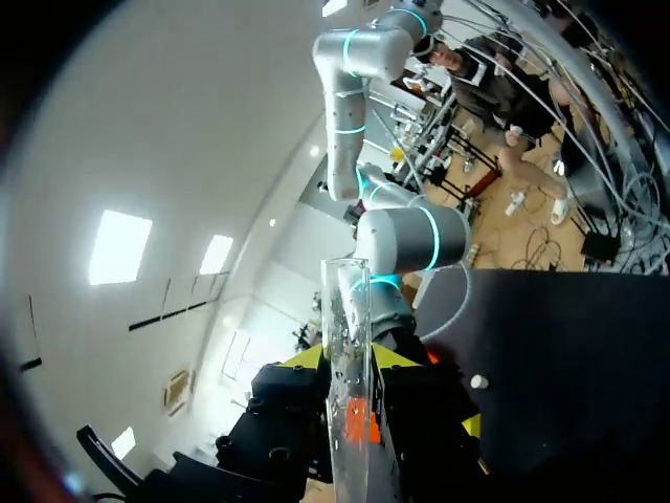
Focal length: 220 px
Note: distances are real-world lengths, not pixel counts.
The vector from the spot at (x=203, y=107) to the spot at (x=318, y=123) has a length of 290 centimeters.
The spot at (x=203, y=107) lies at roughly 126 centimeters from the camera.
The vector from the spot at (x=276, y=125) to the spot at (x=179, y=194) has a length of 174 centimeters.
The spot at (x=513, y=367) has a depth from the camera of 24 centimeters.
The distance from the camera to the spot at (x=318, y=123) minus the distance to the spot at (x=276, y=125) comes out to 110 centimeters.
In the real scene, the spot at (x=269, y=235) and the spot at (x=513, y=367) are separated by 478 centimeters, point to point.
